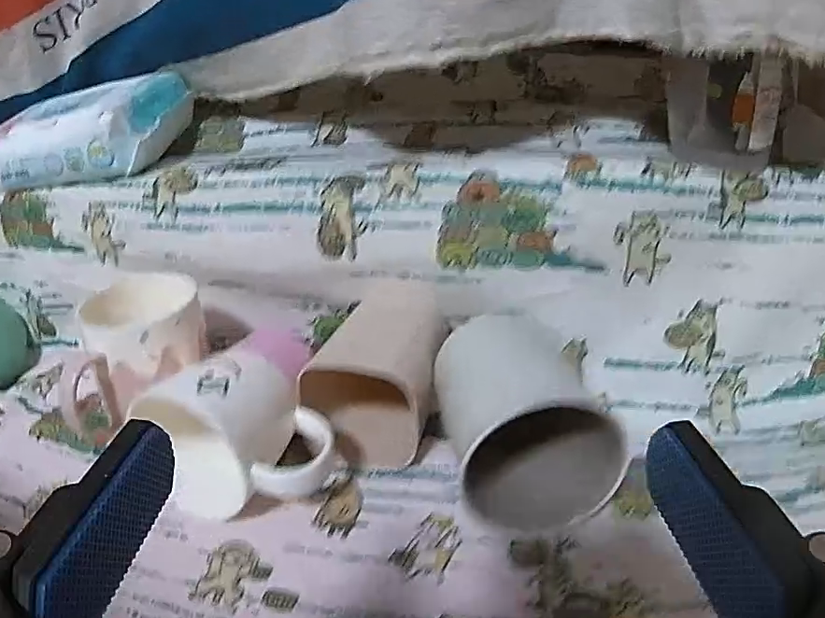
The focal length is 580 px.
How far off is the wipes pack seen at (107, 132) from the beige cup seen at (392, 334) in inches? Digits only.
10.2
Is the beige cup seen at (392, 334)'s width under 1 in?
no
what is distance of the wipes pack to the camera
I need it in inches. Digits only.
14.8
